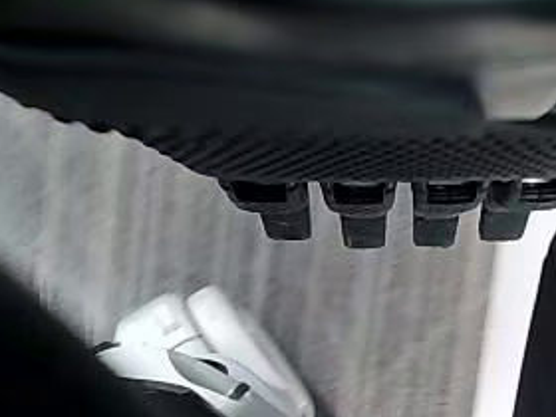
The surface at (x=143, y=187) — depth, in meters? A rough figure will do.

approx. 0.67 m

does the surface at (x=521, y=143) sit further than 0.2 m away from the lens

no

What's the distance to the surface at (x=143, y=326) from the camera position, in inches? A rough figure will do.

approx. 25 in

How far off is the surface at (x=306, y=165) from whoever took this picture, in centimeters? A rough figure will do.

approx. 9 cm

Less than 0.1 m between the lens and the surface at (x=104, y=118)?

yes

